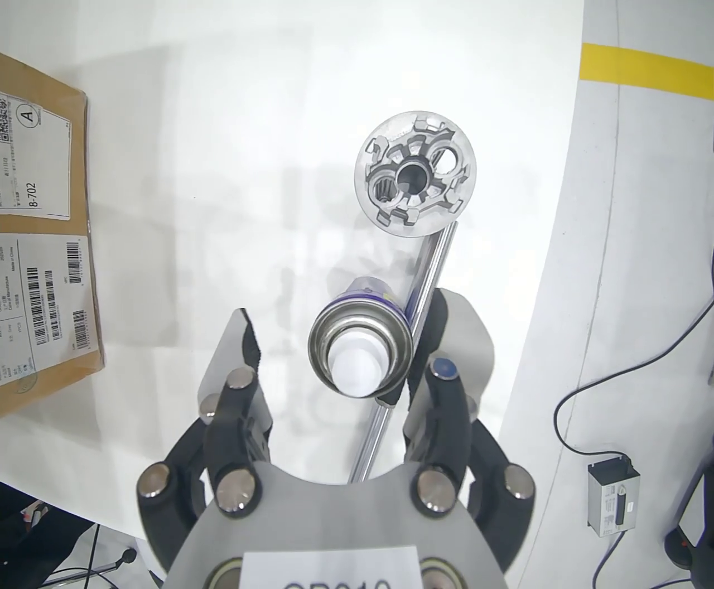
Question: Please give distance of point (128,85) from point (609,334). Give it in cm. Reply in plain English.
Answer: Around 106.6cm.

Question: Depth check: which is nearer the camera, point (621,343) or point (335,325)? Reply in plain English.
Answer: Point (335,325) sits closer.

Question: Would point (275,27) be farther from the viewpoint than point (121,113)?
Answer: no

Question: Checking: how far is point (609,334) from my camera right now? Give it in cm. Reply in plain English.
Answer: About 70.3cm.

